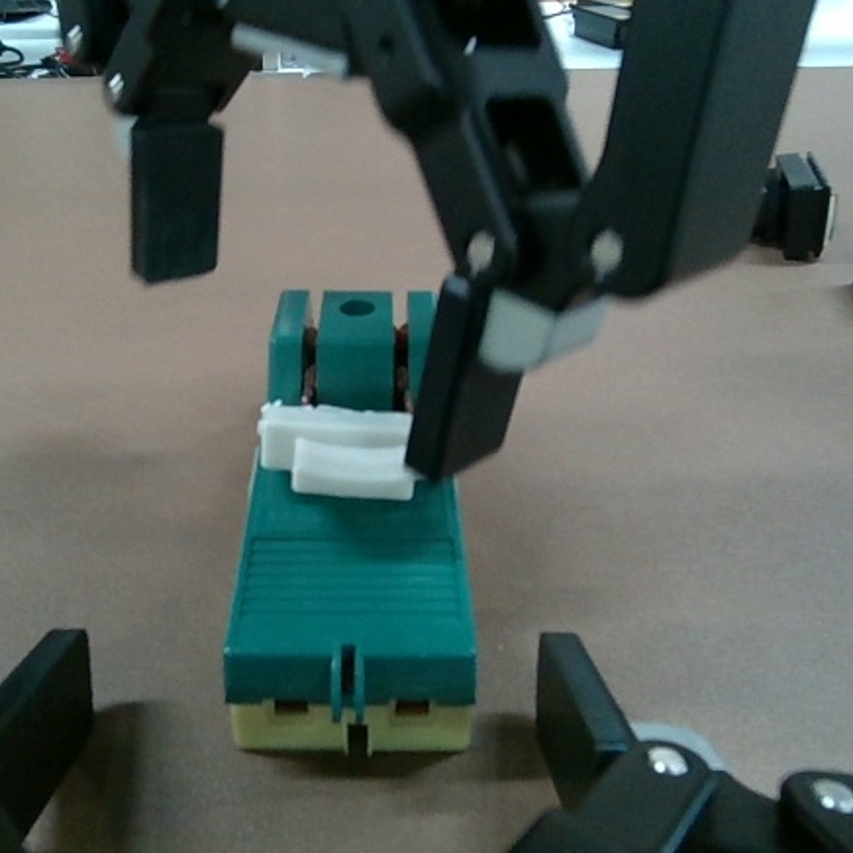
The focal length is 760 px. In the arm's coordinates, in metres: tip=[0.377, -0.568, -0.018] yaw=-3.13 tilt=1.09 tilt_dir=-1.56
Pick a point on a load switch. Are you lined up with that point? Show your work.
Load switch: pixel (353, 581)
Going straight down, the gripper lands at: (315, 678)
Gap right in the image ≈ 0.009 m
Gap up in the image ≈ -0.008 m (measured in the arm's xy plane; from this camera angle, the point appears above the landing spot)
Image right, in the arm's axes = (cos(yaw), sin(yaw)) = (cos(-3.13), sin(-3.13)) = (-1.000, -0.012)
Image up, in the arm's axes = (-sin(yaw), cos(yaw)) = (0.012, -1.000)
Move = gap right · image right + gap up · image up = 0.009 · (-1.000, -0.012) + (-0.008) · (0.012, -1.000) = (-0.009, 0.008) m
New position = tip + move = (0.377, -0.568) + (-0.009, 0.008) = (0.368, -0.560) m
Distance to move = √((-0.009)² + 0.008²) = 0.012 m
Lined up (within 0.02 m)? 0.012 < 0.02, so yes
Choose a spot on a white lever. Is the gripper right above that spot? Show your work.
White lever: pixel (340, 451)
Going straight down, the gripper lands at: (315, 678)
Gap right in the image ≈ 0.006 m
Gap up in the image ≈ 0.012 m
Image right, in the arm's axes = (cos(yaw), sin(yaw)) = (cos(-3.13), sin(-3.13)) = (-1.000, -0.012)
Image up, in the arm's axes = (-sin(yaw), cos(yaw)) = (0.012, -1.000)
Move = gap right · image right + gap up · image up = 0.006 · (-1.000, -0.012) + 0.012 · (0.012, -1.000) = (-0.006, -0.012) m
New position = tip + move = (0.377, -0.568) + (-0.006, -0.012) = (0.371, -0.580) m
Distance to move = √((-0.006)² + (-0.012)²) = 0.013 m
Lined up (within 0.02 m)? 0.013 < 0.02, so yes
